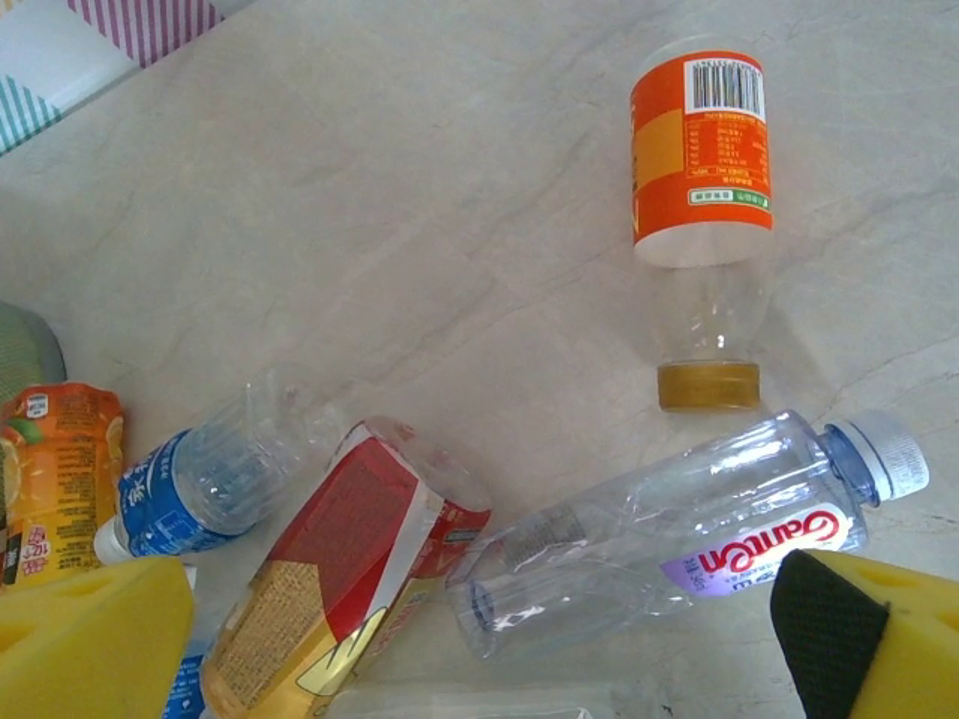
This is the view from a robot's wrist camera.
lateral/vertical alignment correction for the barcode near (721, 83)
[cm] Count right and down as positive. 10.0, -6.9
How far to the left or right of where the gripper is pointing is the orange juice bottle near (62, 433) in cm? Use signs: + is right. -24.5
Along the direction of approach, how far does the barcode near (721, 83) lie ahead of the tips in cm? 19.9
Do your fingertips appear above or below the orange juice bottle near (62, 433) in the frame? below
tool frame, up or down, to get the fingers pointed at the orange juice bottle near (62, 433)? down
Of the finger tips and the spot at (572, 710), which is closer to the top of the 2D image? the finger tips
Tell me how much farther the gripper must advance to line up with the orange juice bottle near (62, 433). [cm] 22.1
